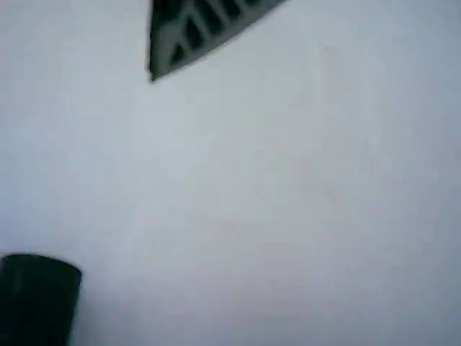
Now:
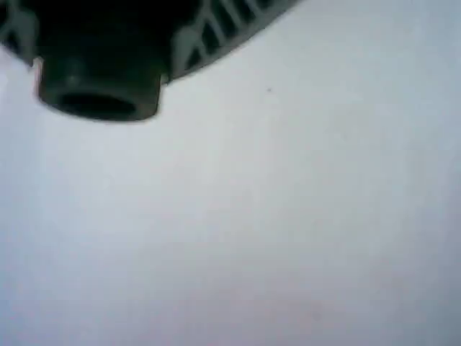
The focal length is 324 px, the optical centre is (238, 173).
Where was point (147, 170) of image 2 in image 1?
[184, 195]
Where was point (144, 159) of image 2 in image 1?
[179, 183]
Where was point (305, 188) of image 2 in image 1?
[371, 207]
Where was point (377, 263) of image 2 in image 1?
[445, 279]
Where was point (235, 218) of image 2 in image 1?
[287, 240]
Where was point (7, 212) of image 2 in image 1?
[38, 243]
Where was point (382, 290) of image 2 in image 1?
[446, 302]
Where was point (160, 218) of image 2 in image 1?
[204, 243]
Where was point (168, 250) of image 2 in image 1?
[216, 273]
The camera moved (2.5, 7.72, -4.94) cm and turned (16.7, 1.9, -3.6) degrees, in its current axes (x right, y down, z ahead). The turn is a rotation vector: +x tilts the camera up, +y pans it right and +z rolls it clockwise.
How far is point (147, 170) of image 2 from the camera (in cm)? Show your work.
In image 1: (184, 195)
Lens distortion: small
With the camera's turn undone = (184, 195) rotated by (-16.7, -1.9, 3.6) degrees = (164, 291)
Disparity in y = 291 - 170 = 121 px
Pixels from centre = 291 - 173 = 118 px
Depth = (focal length * move down - pixels from centre * move ahead) / disparity = (324 * 7.72 - 118 * (-4.94)) / 121 = (2501.28 - (-582.92)) / 121 = 3084.2 / 121 = 25.5 cm
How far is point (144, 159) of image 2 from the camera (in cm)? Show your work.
In image 1: (179, 183)
Lens distortion: small
With the camera's turn undone = (179, 183) rotated by (-16.7, -1.9, 3.6) degrees = (161, 277)
Disparity in y = 277 - 159 = 118 px
Pixels from centre = 277 - 173 = 104 px
Depth = (focal length * move down - pixels from centre * move ahead) / disparity = (324 * 7.72 - 104 * (-4.94)) / 118 = (2501.28 - (-513.76)) / 118 = 3015.04 / 118 = 25.6 cm
